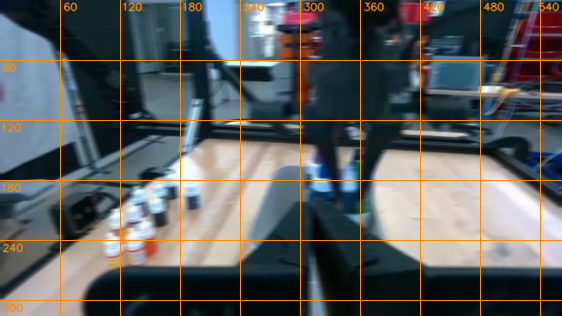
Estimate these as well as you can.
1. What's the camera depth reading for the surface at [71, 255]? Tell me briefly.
Looks like 358 mm.
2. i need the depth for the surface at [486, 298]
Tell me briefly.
36 mm.
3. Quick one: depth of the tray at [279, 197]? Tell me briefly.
Estimated at 418 mm.
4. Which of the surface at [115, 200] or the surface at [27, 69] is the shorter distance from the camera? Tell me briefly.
Going with the surface at [115, 200].
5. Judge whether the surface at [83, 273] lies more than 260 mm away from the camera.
yes
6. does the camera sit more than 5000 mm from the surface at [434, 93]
no
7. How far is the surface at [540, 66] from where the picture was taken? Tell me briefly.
About 3466 mm from the camera.
